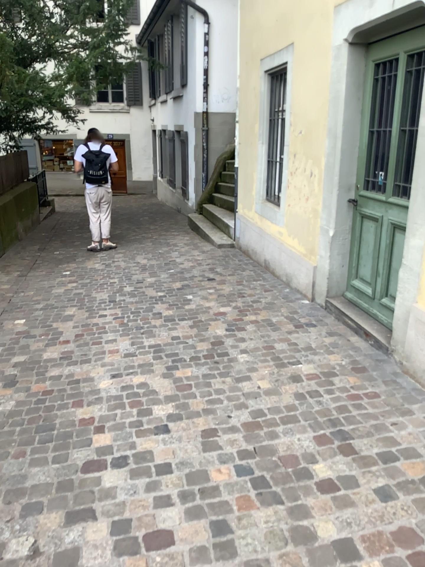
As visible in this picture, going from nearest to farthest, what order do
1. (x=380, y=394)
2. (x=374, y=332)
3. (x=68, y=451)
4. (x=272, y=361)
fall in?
(x=68, y=451) → (x=380, y=394) → (x=272, y=361) → (x=374, y=332)

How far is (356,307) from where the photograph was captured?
3.84 metres

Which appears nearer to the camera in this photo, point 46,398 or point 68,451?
point 68,451

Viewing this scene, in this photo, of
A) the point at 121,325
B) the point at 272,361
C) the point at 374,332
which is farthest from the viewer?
the point at 121,325

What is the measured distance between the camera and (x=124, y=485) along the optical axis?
2025 mm

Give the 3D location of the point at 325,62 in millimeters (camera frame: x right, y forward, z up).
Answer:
(901, 3699, 1703)

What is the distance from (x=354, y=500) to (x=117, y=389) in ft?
4.99

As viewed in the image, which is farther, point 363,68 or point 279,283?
point 279,283

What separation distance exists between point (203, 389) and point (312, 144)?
8.03 ft

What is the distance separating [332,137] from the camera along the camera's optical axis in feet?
12.3

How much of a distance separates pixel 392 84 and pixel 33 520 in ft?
10.7

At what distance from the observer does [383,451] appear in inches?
84.4

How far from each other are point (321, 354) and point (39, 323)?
2394 mm

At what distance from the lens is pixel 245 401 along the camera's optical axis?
8.68 ft

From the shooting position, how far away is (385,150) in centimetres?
330

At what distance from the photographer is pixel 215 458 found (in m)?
2.16

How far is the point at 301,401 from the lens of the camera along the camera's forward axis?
8.59 ft

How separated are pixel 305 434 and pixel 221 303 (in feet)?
6.79

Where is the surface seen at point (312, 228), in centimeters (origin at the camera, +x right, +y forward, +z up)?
(89, 415, 44)

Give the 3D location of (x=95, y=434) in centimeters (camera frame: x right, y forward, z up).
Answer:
(-60, 241, -81)

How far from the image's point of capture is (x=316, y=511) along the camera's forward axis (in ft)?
6.00

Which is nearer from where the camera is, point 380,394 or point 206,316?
point 380,394

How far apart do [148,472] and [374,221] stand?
2.47 metres
